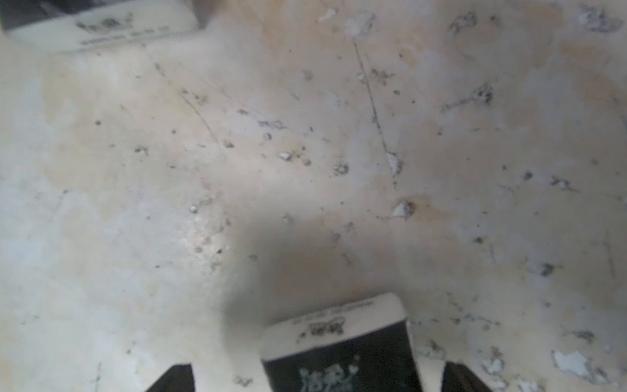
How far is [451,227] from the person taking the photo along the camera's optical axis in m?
0.111

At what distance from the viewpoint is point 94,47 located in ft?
0.326

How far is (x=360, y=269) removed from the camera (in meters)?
0.112

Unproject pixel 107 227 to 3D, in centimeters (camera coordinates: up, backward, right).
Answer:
(-1.0, -10.7, -7.3)

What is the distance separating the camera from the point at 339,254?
111 mm

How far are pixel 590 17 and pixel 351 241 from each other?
10.2cm

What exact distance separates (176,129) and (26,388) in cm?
11.0

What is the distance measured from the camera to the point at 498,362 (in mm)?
118

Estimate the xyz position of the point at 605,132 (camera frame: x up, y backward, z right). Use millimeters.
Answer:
(20, -109, 99)

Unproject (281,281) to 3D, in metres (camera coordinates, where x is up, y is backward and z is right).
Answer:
(-0.029, -0.112, -0.011)

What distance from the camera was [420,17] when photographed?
103mm

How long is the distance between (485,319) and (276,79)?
110 millimetres

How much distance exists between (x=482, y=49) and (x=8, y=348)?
195 mm

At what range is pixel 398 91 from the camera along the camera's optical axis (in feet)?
0.345

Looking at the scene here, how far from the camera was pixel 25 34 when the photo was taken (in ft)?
0.267

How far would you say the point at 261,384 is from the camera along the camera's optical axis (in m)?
0.116

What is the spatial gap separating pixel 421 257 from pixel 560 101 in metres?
0.067

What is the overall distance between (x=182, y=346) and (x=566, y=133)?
0.501 ft
